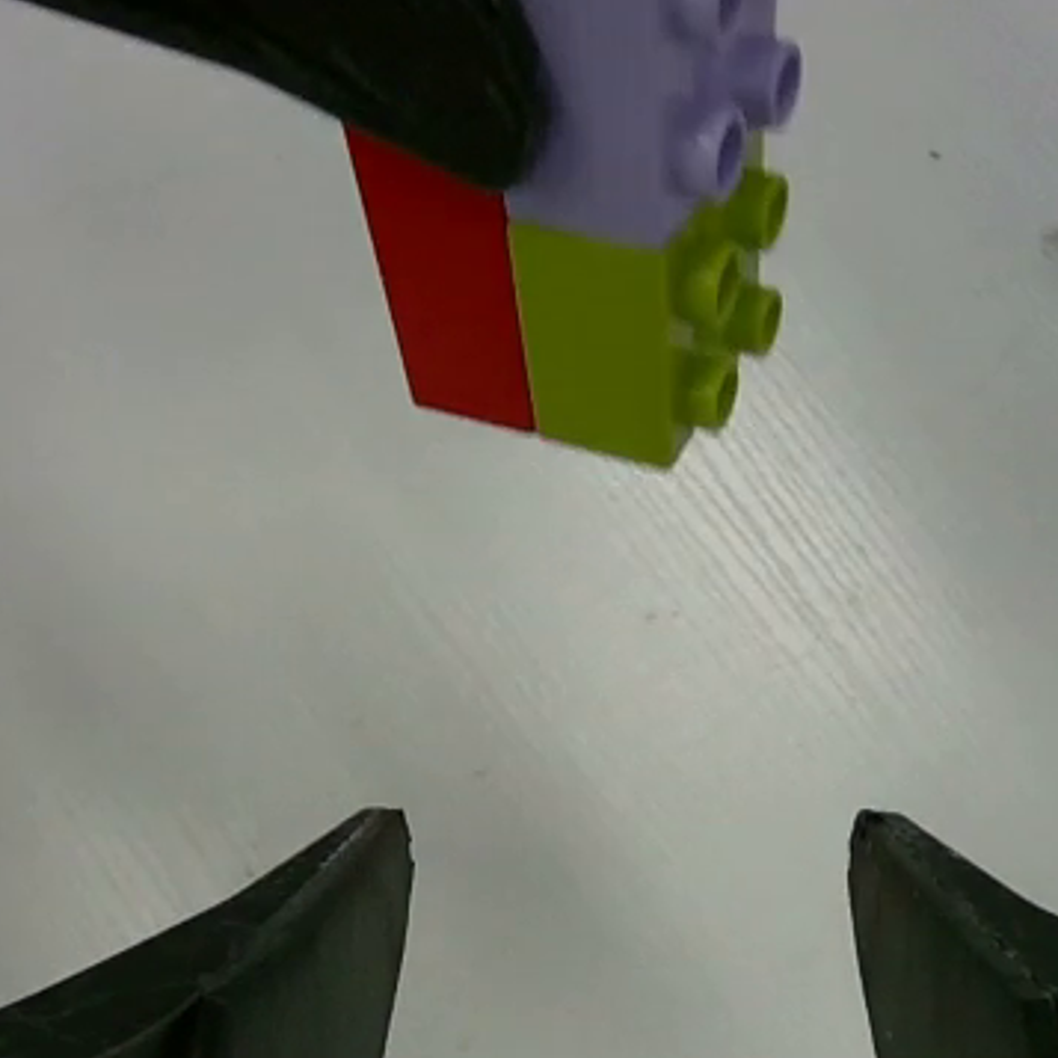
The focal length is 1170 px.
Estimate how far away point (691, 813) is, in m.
0.335
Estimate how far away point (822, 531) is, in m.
0.351
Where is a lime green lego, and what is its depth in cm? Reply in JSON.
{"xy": [638, 333], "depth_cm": 12.8}
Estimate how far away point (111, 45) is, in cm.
40.2
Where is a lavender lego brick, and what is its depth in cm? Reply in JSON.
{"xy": [671, 60], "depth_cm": 10.6}
